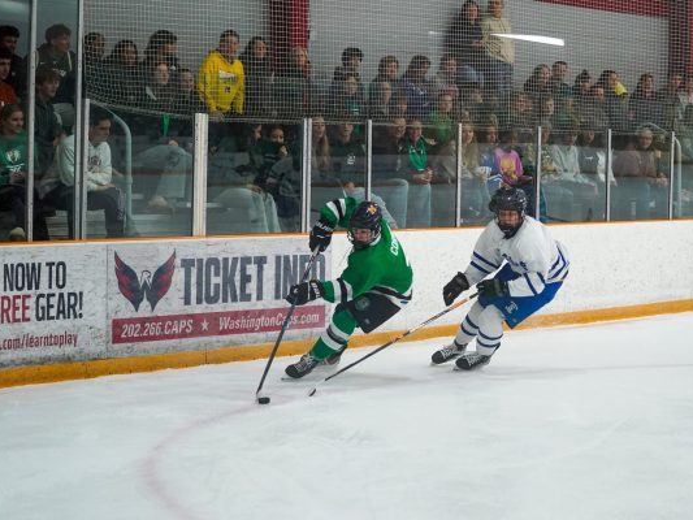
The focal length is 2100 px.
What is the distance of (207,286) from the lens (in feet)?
38.5

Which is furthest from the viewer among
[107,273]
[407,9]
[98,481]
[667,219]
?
[667,219]

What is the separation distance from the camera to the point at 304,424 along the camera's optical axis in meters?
8.77

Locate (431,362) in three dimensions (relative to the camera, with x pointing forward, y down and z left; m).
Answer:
(11.93, 0.58, -0.48)

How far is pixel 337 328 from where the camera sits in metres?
10.7

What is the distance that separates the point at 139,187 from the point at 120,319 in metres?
0.74

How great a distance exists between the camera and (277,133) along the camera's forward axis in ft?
40.6

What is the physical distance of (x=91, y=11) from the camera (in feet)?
35.6

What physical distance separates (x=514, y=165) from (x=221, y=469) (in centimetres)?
770

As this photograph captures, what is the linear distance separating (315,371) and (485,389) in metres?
1.22

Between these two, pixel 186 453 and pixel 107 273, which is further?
pixel 107 273

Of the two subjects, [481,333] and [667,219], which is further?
[667,219]

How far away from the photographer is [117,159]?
36.5 ft

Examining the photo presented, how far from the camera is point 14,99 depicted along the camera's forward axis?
10432mm

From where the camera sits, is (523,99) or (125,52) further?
(523,99)

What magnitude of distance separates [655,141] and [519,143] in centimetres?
203

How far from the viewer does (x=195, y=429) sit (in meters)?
8.62

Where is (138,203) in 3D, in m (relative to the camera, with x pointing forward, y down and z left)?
(11.33, -0.30, 1.12)

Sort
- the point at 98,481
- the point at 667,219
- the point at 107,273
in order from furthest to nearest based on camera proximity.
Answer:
the point at 667,219 → the point at 107,273 → the point at 98,481

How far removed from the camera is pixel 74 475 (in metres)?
7.22

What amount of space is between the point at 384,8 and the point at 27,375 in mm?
4291

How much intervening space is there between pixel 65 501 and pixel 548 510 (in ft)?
4.97

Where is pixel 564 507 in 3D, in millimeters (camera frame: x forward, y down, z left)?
(6553, 773, -682)
